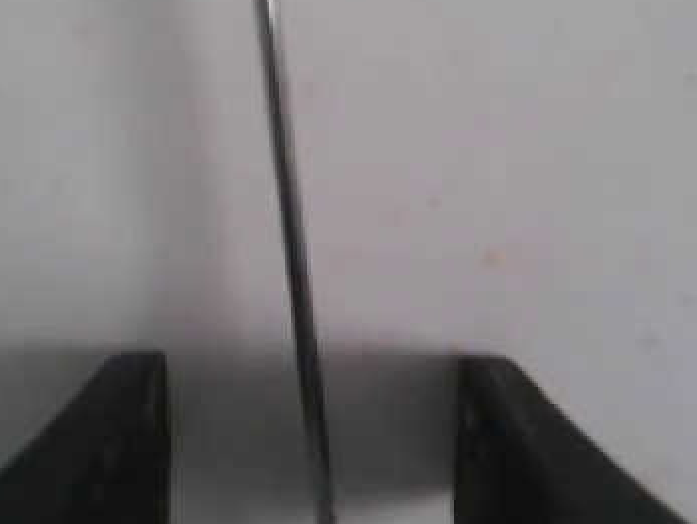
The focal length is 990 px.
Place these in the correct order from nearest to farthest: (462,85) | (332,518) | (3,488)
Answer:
(3,488) → (462,85) → (332,518)

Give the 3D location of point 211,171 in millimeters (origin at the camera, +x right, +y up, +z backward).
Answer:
(-16, 10, -112)

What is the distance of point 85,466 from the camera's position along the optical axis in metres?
0.089

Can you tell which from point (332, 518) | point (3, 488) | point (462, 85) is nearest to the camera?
point (3, 488)

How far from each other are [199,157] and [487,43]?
3.4 centimetres

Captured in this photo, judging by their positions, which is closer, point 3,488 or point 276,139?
point 3,488

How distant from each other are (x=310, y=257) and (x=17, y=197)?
35mm

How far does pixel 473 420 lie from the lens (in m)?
0.110

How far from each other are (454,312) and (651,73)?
36 millimetres

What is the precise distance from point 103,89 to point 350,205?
3.1 cm

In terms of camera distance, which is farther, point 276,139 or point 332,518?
point 332,518

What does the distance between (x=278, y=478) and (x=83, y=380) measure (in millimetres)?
28

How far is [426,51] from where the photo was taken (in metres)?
0.105

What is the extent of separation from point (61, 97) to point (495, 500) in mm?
63

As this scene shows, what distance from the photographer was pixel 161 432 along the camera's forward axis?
114mm

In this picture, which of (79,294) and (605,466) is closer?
(605,466)

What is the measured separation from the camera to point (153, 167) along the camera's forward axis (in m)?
0.111

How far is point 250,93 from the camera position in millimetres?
107

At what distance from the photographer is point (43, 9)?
10.3 centimetres

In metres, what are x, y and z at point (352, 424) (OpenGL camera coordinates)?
(0.000, -0.020, -0.128)

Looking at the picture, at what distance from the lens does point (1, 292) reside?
0.119 meters

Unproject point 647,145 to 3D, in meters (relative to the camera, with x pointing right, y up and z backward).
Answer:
(0.033, 0.013, -0.110)

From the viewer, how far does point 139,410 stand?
0.101 metres
